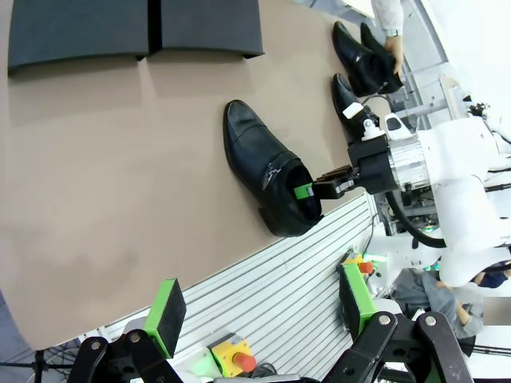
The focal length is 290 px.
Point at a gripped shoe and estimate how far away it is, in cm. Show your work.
Location: (263, 171)
Endpoints: (227, 104), (307, 230)
Span in the image = √((307 − 227)² + (230 − 104)²) = 149 px
True span ≈ 26.8 cm
Distance = focal length × true span ÷ span in the image = 290 × 26.8 ÷ 149 = 52.2 cm
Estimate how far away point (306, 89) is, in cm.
68.5
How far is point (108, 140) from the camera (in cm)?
38.8
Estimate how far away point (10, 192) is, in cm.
28.9
